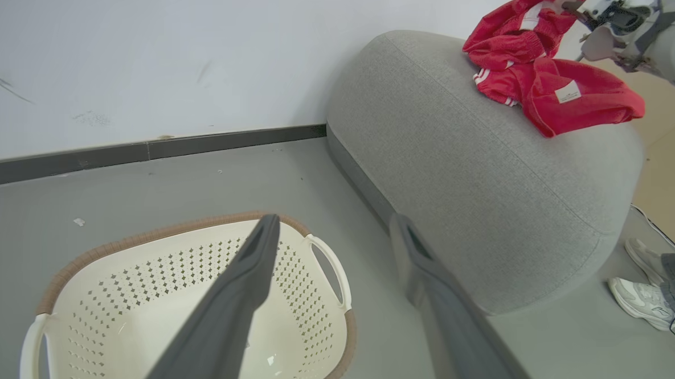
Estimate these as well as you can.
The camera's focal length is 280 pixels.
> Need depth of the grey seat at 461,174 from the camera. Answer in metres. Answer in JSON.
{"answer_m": 0.423}
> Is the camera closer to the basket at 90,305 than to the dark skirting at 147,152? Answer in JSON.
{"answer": true}
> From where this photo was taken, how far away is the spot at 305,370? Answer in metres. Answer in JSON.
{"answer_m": 0.365}
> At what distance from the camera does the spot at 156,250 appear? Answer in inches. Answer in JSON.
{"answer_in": 12.5}
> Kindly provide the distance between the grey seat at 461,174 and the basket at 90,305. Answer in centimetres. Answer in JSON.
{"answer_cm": 49.2}
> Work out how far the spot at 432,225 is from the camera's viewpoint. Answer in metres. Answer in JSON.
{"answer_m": 0.482}
